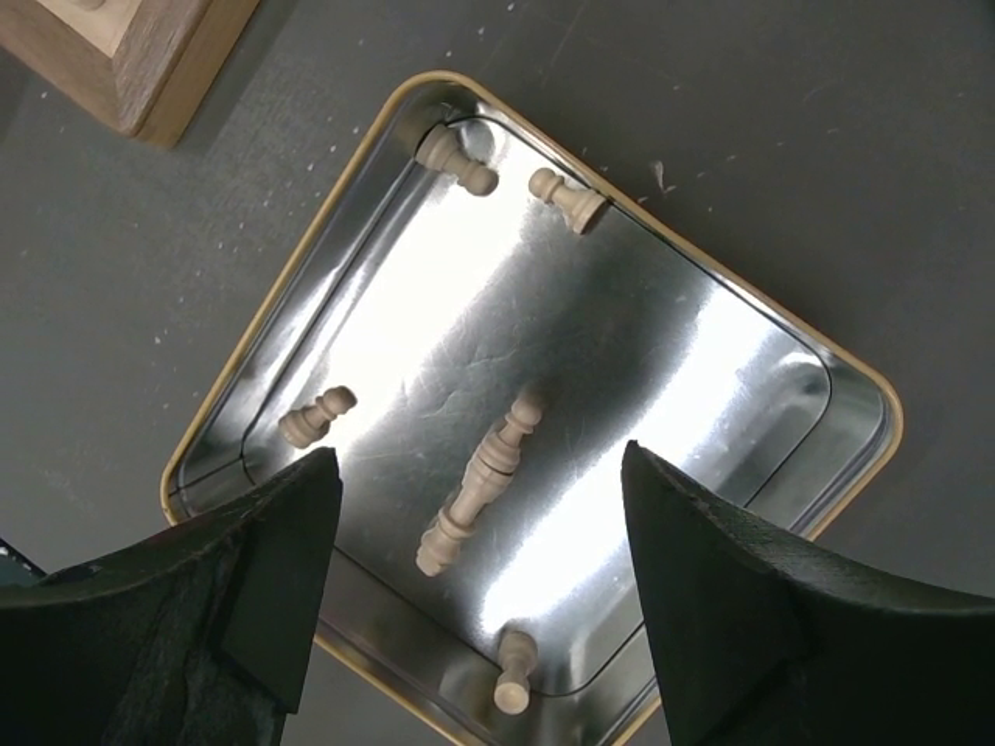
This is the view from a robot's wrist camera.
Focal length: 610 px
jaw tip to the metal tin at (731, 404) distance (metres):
0.13
